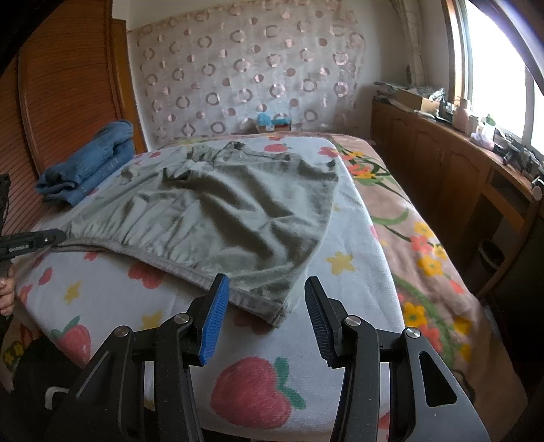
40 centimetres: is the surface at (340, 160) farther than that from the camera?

no

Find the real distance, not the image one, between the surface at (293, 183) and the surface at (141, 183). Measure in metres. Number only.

0.259

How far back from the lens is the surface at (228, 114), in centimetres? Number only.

188.0

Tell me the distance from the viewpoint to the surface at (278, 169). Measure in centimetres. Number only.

29.6

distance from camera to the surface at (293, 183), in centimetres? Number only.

26.7

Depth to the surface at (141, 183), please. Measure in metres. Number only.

0.318

